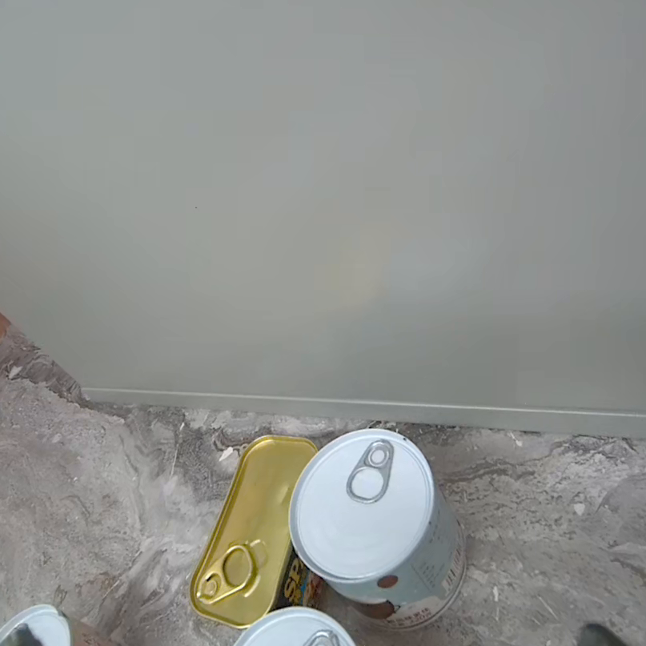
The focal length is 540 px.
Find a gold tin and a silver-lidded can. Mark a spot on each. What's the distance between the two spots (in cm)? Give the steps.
Gold tin: at (251, 578), depth: about 27.5 cm
Silver-lidded can: at (379, 538), depth: about 24.5 cm
Offset in the image plane: about 6.7 cm
Depth offset = 27.5 - 24.5 = 3.0 cm
Straight-line distance = sqrt(offset in the image plane^2 + depth offset^2) = sqrt(6.7^2 + 3.0^2) = 7.3 cm
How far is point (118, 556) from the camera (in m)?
0.393
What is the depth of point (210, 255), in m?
0.293
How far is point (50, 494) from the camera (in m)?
0.473
